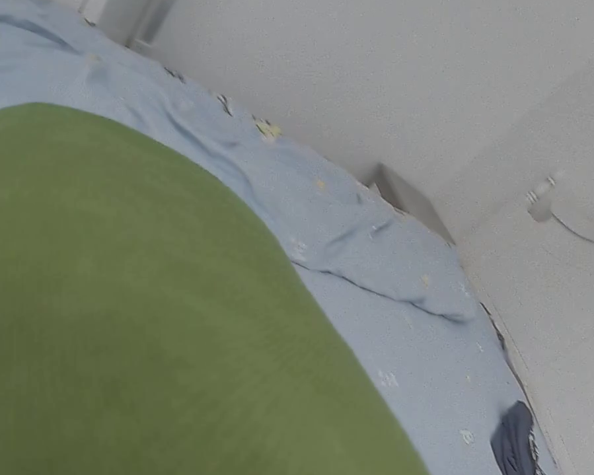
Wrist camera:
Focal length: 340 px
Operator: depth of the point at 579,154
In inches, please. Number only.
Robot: 46.2
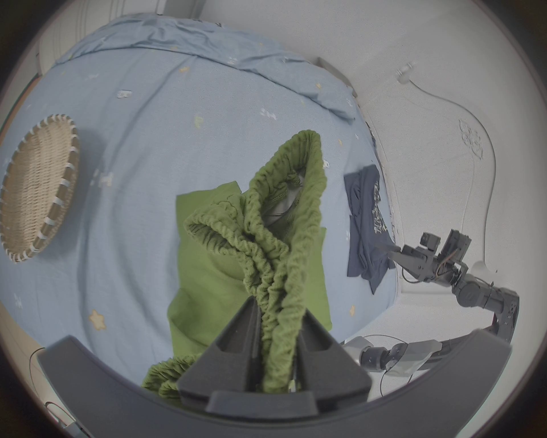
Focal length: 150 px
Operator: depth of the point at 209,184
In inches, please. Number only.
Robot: 10.3
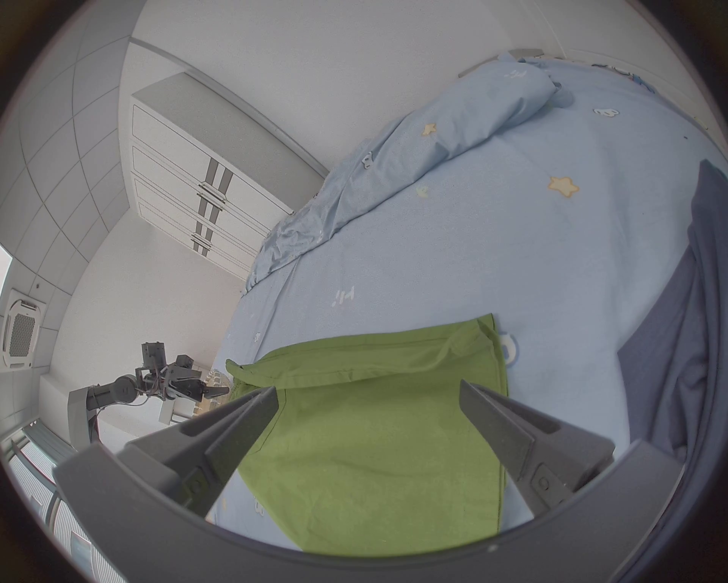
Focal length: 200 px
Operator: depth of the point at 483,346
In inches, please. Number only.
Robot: 5.2
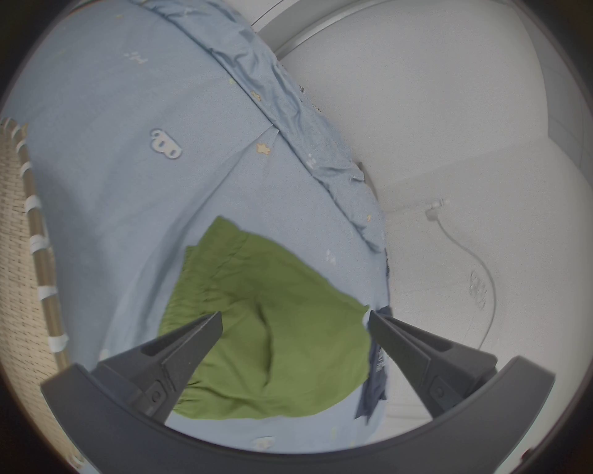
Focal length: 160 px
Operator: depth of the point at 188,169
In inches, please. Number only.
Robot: 6.8
